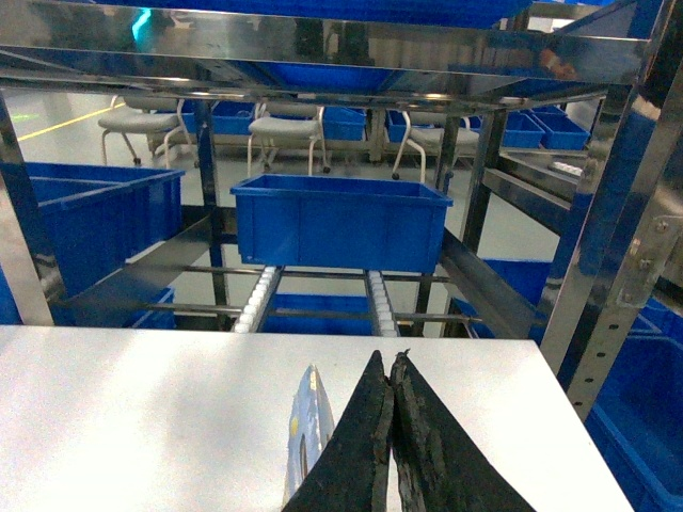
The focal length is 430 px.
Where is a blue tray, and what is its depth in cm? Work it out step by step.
Location: (306, 221)
Endpoints: (237, 217), (442, 228)
Apparent size = √((442 − 237)² + (228 − 217)²) = 205 px
Actual size ≈ 44.1 cm
Distance from the camera = focal length × actual size ÷ apparent size = 430 × 44.1 ÷ 205 = 92.5 cm
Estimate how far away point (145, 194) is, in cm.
96.1
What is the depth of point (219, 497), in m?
0.34
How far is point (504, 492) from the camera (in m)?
0.06
